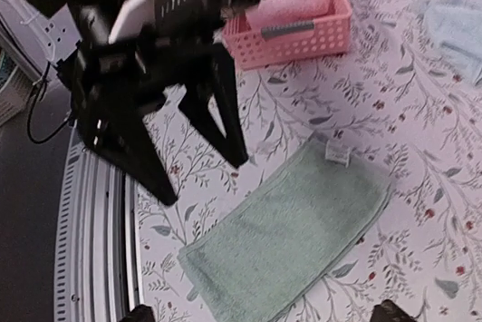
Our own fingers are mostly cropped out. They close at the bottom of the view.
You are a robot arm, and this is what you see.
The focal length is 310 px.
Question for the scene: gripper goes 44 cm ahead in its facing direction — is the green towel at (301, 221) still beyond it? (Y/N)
N.
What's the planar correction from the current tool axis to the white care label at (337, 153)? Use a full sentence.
To center the white care label at (337, 153) on the tool axis, the gripper moves 9.9 cm right and 6.6 cm down.
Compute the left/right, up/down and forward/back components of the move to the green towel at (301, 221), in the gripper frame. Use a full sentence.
Using the gripper's own axes, the move from the fingertips to the green towel at (301, 221) is 4.8 cm right, 12.5 cm down and 22.8 cm forward.
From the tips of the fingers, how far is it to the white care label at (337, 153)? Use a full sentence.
The distance from the fingertips to the white care label at (337, 153) is 31.4 cm.
